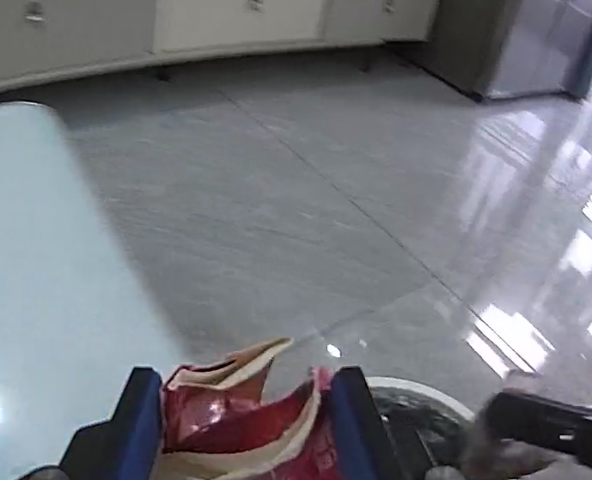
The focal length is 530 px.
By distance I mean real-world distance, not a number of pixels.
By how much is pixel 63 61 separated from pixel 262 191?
2.010ft

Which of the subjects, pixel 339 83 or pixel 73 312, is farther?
pixel 339 83

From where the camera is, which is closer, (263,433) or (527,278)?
(263,433)

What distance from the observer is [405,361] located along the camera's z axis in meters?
0.913

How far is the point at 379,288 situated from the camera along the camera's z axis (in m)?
1.046

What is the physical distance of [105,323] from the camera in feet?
0.871

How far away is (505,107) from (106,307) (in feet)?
6.963

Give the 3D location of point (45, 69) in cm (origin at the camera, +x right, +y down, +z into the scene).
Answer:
(-62.2, -43.2, 117.0)

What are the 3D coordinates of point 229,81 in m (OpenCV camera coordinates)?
(-0.207, -0.510, 1.631)

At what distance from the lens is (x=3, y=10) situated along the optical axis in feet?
3.269

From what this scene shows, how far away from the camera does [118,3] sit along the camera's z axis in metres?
1.185

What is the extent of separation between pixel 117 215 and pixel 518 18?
161.8cm

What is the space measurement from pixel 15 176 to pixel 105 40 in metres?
1.050

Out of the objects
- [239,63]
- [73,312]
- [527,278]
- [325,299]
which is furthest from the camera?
[239,63]

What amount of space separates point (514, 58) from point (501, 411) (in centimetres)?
202.9

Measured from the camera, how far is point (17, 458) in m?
0.196

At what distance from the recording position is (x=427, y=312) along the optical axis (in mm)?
1027

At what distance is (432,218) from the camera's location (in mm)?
1282

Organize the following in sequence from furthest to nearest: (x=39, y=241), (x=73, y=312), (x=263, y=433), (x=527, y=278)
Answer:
1. (x=527, y=278)
2. (x=39, y=241)
3. (x=73, y=312)
4. (x=263, y=433)

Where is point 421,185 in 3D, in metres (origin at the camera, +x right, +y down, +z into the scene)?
(0.341, -0.148, 1.398)

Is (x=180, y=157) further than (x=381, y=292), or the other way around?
(x=180, y=157)

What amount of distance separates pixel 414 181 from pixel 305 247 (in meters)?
0.462

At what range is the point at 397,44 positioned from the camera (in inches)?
85.14
